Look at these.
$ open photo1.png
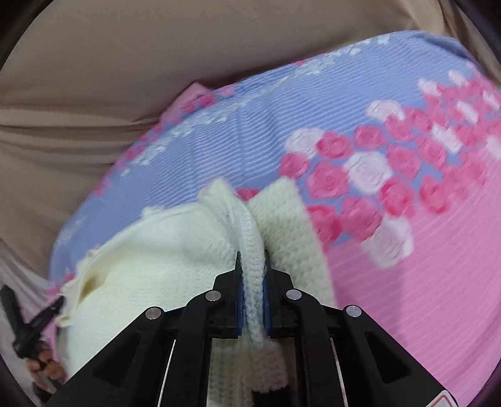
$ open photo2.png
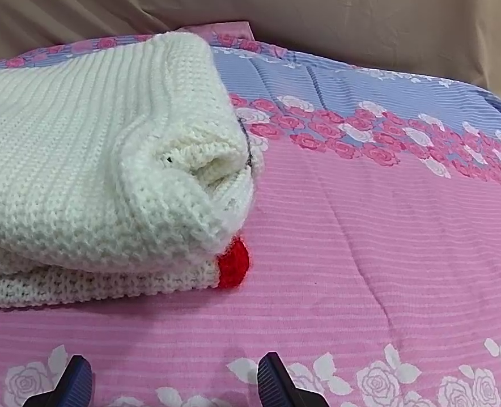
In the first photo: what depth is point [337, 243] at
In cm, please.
Around 11.5 cm.
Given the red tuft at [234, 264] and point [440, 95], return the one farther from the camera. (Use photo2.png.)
Point [440, 95].
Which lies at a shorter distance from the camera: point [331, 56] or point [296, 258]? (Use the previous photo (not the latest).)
Point [296, 258].
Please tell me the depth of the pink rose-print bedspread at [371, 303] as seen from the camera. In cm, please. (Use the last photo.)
Around 16.9 cm.
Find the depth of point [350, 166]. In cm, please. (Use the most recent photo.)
Around 28.3 cm.
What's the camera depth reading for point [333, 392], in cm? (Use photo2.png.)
Around 12.8 cm.
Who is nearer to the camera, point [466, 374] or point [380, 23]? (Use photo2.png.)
Point [466, 374].
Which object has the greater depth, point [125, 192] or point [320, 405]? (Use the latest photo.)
Point [125, 192].
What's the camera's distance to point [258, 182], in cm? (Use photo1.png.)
Around 16.8 cm.
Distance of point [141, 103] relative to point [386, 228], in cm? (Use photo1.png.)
Around 43.2 cm.
